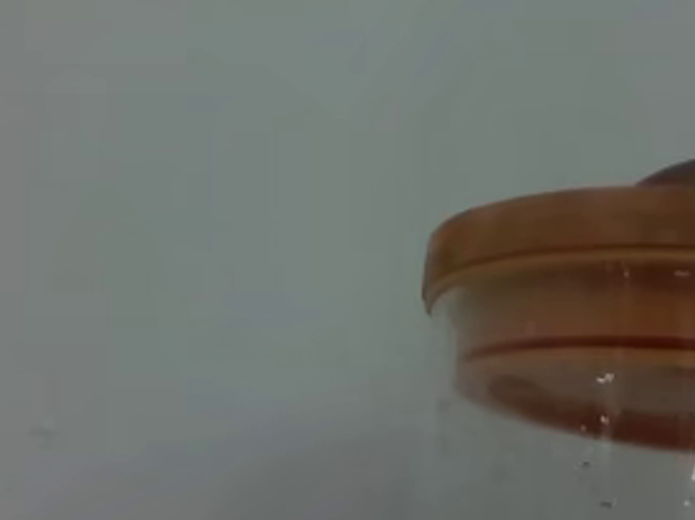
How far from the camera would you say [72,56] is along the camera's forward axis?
0.46 meters

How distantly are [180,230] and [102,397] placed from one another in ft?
0.18

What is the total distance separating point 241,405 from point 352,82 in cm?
10.7

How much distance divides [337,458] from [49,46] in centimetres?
14.9

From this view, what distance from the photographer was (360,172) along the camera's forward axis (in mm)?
465

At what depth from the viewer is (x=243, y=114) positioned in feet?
1.52

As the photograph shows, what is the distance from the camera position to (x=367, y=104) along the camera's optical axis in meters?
0.47

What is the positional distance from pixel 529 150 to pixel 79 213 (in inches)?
5.48

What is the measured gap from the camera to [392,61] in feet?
1.56

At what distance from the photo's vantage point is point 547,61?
0.49 meters

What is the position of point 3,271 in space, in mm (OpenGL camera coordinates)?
(-98, -3, -438)

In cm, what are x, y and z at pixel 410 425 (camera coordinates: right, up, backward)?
(1.8, -4.8, -44.9)

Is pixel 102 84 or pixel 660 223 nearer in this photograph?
pixel 660 223

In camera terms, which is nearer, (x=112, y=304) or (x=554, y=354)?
(x=554, y=354)

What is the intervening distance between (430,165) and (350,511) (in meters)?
0.11

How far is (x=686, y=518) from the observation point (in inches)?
12.44

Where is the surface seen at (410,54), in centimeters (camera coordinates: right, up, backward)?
(2.0, 6.4, -47.8)

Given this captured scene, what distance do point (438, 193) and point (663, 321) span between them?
0.550 ft

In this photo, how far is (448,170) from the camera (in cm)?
47.1

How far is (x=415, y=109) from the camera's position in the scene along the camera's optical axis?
1.554ft

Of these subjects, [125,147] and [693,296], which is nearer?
[693,296]
